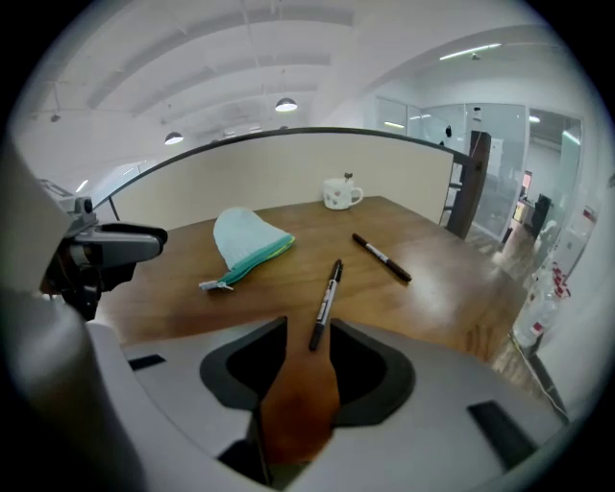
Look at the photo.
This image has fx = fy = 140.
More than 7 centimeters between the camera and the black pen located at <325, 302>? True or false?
true
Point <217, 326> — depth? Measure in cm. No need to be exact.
15 centimeters
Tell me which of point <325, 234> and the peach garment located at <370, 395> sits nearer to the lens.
I can't find the peach garment in this picture.
